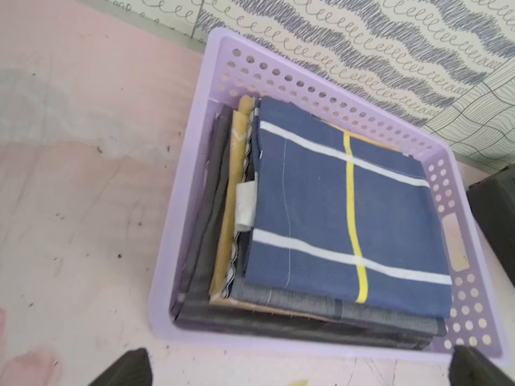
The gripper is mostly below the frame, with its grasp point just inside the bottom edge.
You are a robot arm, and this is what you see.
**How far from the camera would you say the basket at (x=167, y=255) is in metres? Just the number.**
0.187

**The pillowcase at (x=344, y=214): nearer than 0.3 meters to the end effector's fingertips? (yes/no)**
Yes

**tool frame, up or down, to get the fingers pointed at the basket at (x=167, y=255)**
down

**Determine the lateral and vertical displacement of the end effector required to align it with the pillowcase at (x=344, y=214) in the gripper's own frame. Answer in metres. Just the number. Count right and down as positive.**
0.041, 0.072

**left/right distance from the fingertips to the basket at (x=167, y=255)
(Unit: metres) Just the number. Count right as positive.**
-0.079

